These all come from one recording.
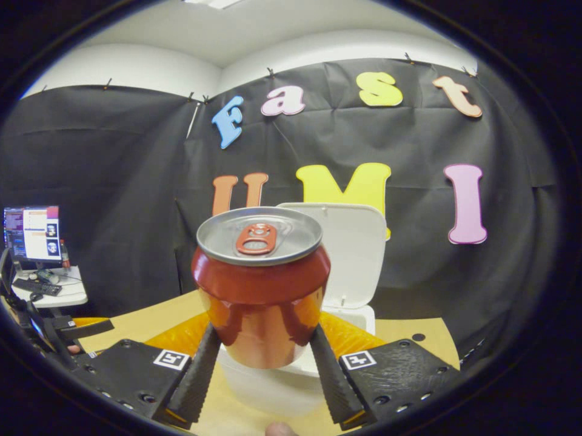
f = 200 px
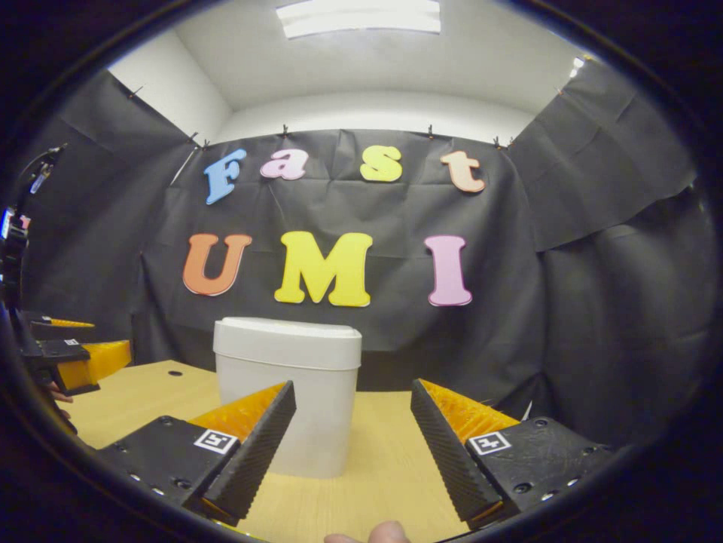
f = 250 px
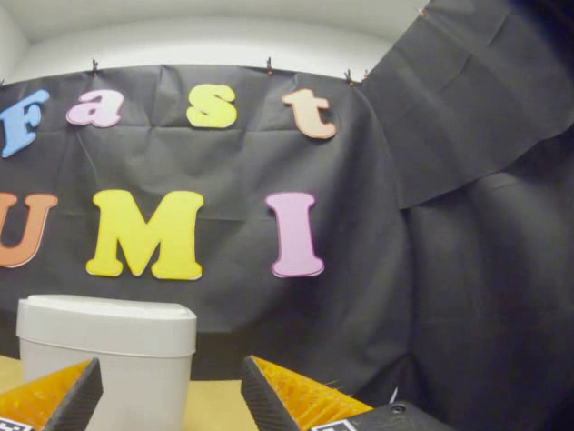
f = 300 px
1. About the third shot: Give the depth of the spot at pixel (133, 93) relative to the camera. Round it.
0.97m
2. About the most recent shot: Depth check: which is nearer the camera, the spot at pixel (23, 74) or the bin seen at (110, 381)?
the bin seen at (110, 381)
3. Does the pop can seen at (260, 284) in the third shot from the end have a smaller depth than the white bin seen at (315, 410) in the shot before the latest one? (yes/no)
yes
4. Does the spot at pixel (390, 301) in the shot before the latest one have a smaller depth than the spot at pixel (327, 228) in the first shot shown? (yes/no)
no
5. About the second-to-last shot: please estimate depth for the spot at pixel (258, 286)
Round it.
0.86m
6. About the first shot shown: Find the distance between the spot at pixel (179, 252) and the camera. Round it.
1.03m
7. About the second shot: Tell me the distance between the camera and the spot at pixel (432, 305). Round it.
0.82m
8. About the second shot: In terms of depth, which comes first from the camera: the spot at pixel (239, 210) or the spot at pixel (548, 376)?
the spot at pixel (548, 376)
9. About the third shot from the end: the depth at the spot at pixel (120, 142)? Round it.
0.69m
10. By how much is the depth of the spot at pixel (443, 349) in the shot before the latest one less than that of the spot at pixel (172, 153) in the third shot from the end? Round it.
0.19m
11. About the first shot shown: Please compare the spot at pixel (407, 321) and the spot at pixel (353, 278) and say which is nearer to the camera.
the spot at pixel (353, 278)
